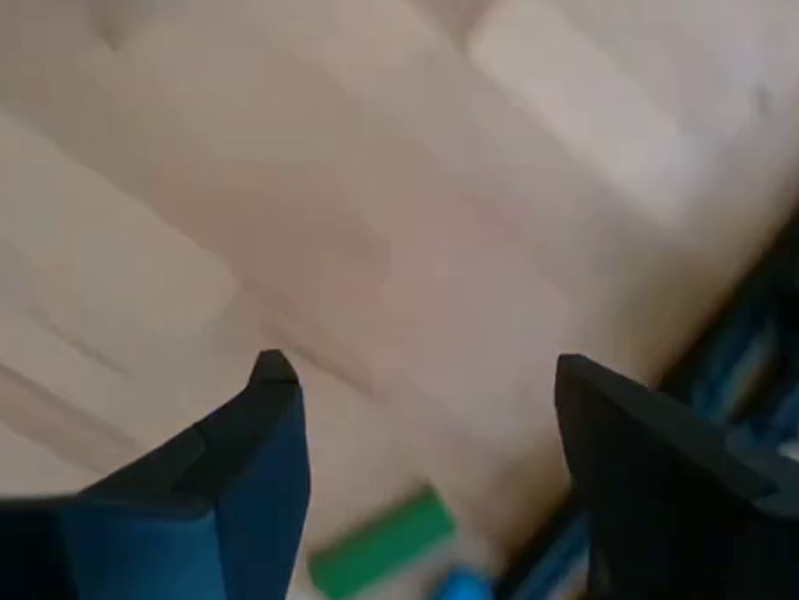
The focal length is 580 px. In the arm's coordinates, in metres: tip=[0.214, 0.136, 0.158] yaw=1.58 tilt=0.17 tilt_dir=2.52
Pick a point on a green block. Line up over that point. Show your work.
Green block: at (404, 533)
Spot straight below the gripper: (377, 245)
Error right in the image ~ 0.013 m
Error up in the image ~ -0.149 m
Image right, in the arm's axes = (cos(yaw), sin(yaw)) = (cos(1.58), sin(1.58)) = (-0.009, 1.000)
Image up, in the arm's axes = (-sin(yaw), cos(yaw)) = (-1.000, -0.009)
Move = error right * image right + error up * image up = 0.013 * (-0.009, 1.000) + (-0.149) * (-1.000, -0.009) = (0.149, 0.014) m
Target = tip + move = (0.214, 0.136) + (0.149, 0.014) = (0.363, 0.150) m
Length of the move = sqrt(0.149**2 + 0.014**2) = 0.150 m
Already lined up (within 0.02 m)? 0.150 >= 0.02, so no
